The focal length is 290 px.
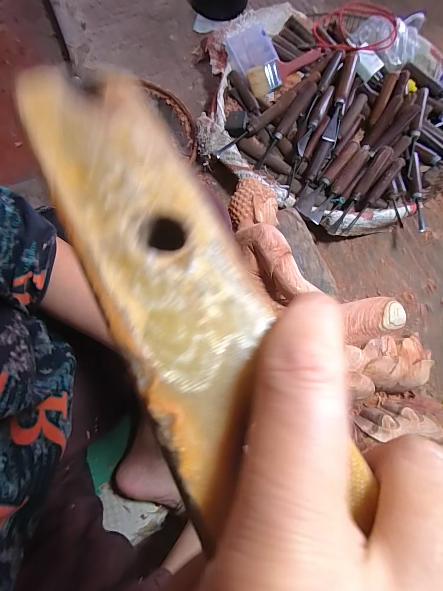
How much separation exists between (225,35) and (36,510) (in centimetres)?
78.3

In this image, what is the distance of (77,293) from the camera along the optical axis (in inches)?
11.13

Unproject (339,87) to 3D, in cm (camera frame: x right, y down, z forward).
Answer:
(22.2, -39.0, 54.3)

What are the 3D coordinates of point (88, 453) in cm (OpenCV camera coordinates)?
(-19.8, 23.6, 43.1)

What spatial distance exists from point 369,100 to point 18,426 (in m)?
0.757

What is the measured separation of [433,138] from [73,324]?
2.297ft

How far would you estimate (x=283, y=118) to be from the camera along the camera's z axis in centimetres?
53.7

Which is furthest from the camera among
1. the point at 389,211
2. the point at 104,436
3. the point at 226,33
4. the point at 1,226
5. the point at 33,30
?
the point at 33,30

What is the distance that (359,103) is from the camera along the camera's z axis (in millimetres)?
568

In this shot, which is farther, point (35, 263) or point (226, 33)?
point (226, 33)

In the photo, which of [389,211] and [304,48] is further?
[304,48]

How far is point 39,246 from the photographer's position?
0.295 m

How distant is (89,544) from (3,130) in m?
0.837

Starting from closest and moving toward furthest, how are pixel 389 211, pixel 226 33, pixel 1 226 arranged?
pixel 1 226, pixel 389 211, pixel 226 33

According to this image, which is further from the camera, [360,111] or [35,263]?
[360,111]

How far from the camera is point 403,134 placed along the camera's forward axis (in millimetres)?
545

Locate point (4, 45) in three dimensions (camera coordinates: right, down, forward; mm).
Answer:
(-576, -664, 766)

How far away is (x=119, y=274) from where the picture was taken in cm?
7.0

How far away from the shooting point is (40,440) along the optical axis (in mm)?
257

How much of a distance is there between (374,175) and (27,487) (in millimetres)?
613

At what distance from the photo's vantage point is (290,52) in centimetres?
59.5

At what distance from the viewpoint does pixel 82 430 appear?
1.209 feet

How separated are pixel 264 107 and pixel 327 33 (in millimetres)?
264
